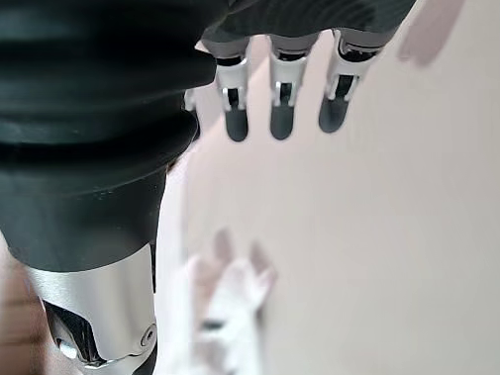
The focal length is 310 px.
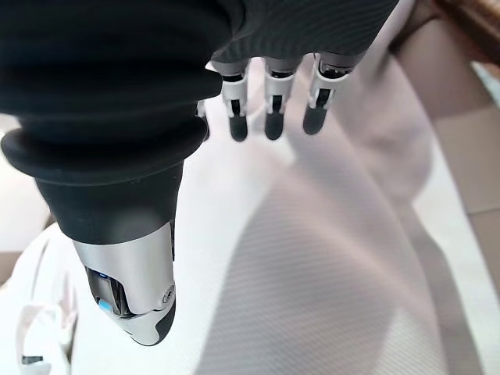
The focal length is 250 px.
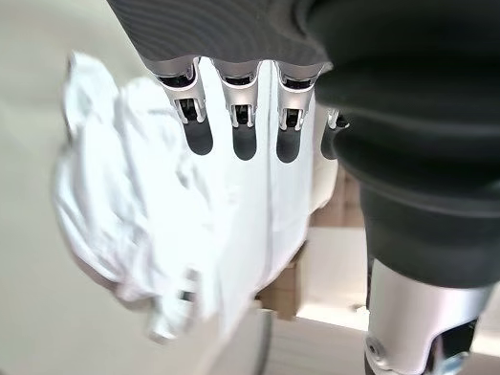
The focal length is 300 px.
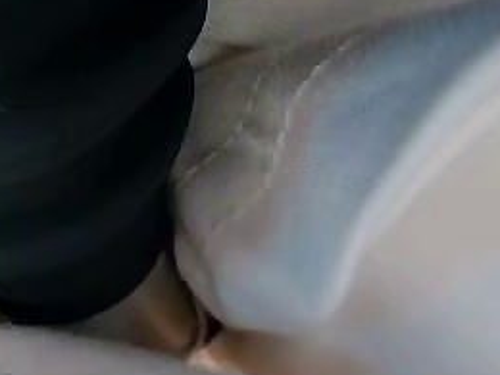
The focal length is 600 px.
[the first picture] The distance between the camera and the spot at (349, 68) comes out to 137 millimetres.
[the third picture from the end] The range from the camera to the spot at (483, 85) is 223 millimetres.
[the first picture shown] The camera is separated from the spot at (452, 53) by 190 millimetres.
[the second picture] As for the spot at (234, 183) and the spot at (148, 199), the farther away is the spot at (234, 183).
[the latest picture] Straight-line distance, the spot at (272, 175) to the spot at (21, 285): 32 millimetres.
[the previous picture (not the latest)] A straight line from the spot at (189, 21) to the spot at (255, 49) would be 18 millimetres long.
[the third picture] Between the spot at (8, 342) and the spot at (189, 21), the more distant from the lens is the spot at (8, 342).
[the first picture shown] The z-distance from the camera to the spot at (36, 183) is 46 millimetres.
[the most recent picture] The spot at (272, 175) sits 75 millimetres from the camera.
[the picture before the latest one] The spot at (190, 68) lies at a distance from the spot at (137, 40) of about 28 millimetres.
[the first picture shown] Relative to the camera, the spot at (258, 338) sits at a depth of 255 millimetres.
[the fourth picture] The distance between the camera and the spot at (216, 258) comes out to 78 millimetres.
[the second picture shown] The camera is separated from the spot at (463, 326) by 183 millimetres.
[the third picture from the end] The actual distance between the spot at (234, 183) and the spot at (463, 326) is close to 205 millimetres.
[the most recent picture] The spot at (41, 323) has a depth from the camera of 73 millimetres.
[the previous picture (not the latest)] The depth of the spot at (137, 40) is 87 millimetres.
